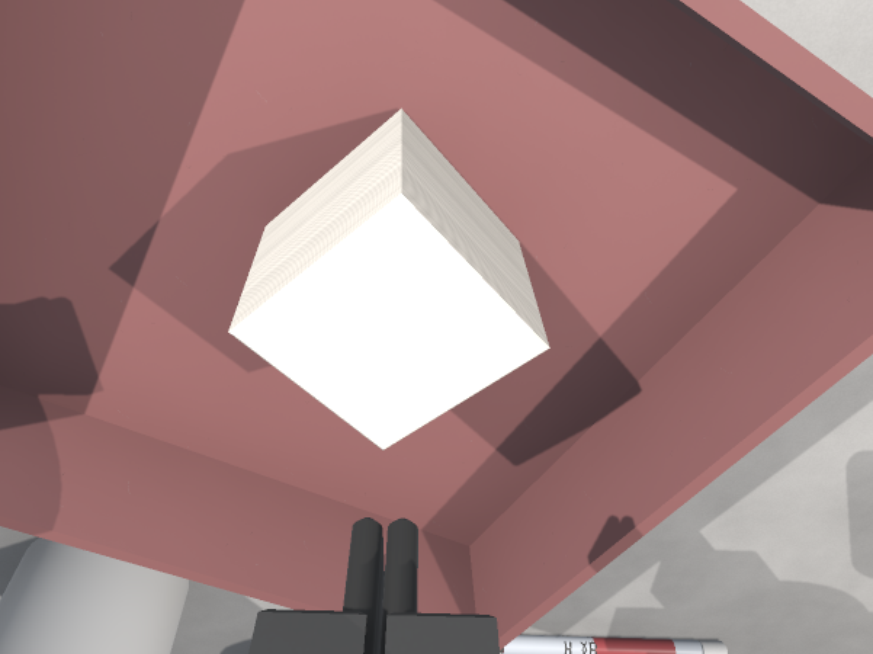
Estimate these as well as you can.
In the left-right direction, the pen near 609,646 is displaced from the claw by 10.8 cm to the right.
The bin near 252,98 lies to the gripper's left.
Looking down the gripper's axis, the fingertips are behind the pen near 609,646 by 11.6 cm.
